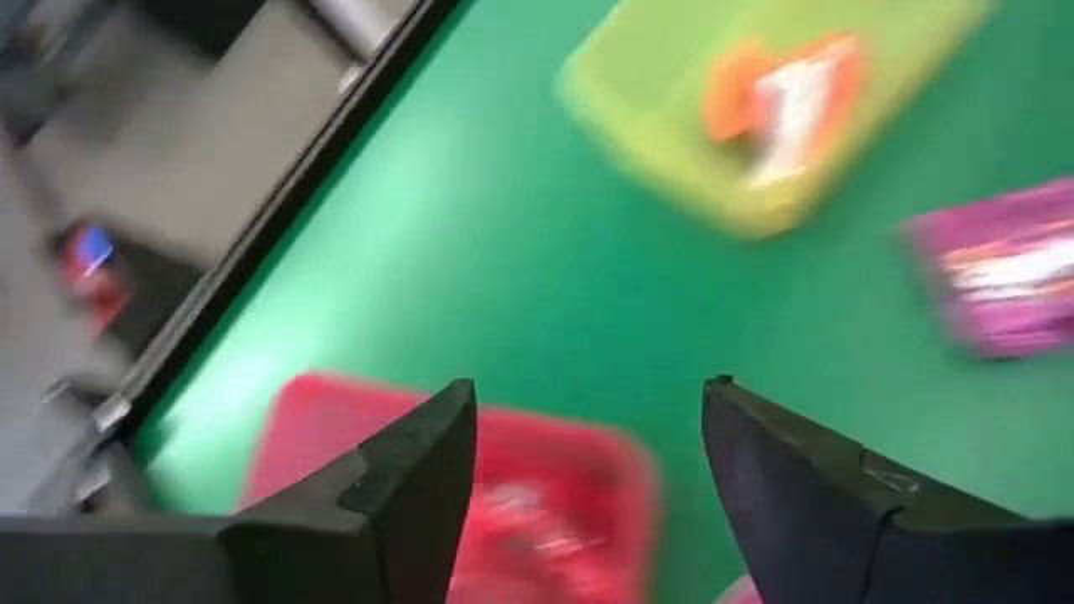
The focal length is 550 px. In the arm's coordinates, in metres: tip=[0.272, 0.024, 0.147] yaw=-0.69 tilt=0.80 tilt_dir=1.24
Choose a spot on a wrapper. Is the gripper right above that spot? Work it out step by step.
Wrapper: pixel (522, 510)
Going straight down, the gripper lands at: (684, 471)
Offset right in the picture ≈ -0.066 m
Offset up in the picture ≈ -0.016 m
Picture right, in the arm's axes = (cos(yaw), sin(yaw)) = (cos(-0.69), sin(-0.69)) = (0.771, -0.637)
Picture up, in the arm's axes = (-sin(yaw), cos(yaw)) = (0.637, 0.771)
Move = offset right × picture right + offset up × picture up = -0.066 × (0.771, -0.637) + (-0.016) × (0.637, 0.771) = (-0.061, 0.030) m
Target = tip + move = (0.272, 0.024) + (-0.061, 0.030) = (0.211, 0.054) m
Length of the move = √((-0.061)² + 0.030²) = 0.068 m
Lined up (within 0.02 m)? 0.068 ≥ 0.02, so no
